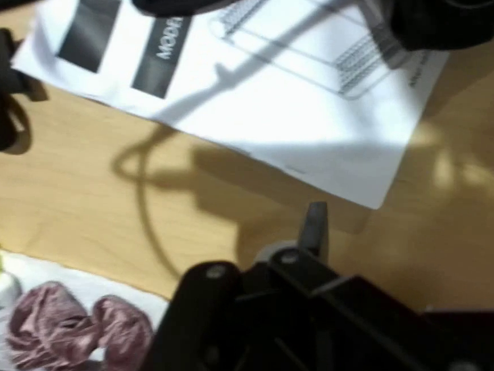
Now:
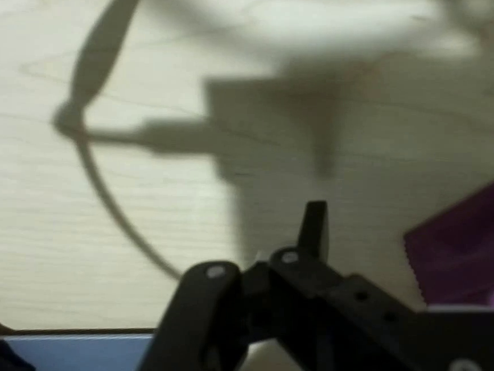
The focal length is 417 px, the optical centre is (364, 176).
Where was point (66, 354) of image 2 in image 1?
hidden
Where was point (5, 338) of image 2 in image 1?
hidden
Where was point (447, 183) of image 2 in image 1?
out of view
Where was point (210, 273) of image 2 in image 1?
on the gripper
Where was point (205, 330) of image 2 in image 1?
on the gripper
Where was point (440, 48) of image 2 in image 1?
out of view
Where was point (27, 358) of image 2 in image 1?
hidden
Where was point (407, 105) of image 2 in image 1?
out of view
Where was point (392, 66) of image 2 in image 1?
out of view
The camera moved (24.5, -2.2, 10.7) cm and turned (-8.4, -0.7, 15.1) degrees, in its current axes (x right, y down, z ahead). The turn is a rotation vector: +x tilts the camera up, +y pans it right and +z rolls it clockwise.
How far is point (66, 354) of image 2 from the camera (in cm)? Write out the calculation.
Match in image 1: hidden, so can't triangulate
Estimated depth ≈ 20.7 cm
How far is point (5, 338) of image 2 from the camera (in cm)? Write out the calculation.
Match in image 1: hidden, so can't triangulate
Estimated depth ≈ 19.9 cm
